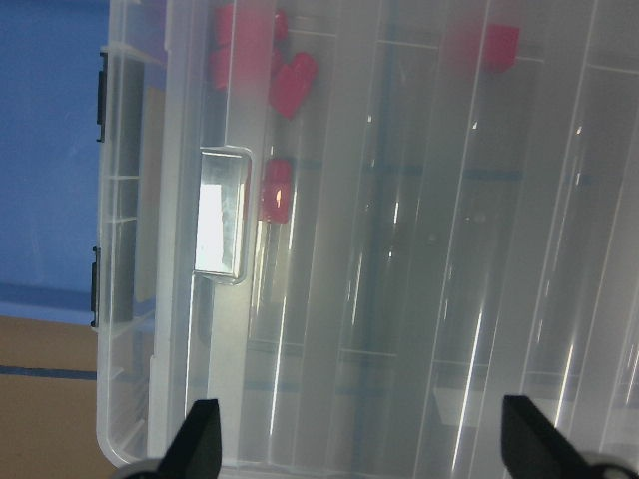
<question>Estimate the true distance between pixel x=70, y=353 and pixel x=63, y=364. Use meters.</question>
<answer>Straight line: 0.015 meters.</answer>
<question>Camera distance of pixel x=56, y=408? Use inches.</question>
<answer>The camera is 19.4 inches from pixel x=56, y=408.</answer>
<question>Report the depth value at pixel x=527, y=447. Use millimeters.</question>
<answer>127 millimeters, roughly.</answer>
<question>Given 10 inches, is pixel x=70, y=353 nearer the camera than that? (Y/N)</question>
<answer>N</answer>
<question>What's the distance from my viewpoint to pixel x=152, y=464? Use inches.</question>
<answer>Roughly 8.4 inches from the viewpoint.</answer>
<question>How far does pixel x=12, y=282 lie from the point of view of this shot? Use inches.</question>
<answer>It's 18.5 inches away.</answer>
